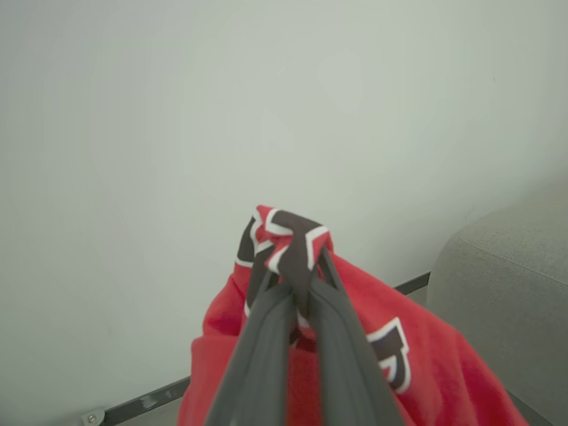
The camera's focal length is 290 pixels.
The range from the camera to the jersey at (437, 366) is 9.3 cm.
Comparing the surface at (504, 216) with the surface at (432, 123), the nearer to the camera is the surface at (504, 216).
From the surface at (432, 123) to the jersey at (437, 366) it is 80.1 cm.
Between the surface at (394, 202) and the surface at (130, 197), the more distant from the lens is the surface at (394, 202).
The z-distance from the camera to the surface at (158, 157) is 57.5 cm.
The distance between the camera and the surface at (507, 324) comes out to 43.8 cm.
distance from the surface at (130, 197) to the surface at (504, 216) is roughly 74.8 cm
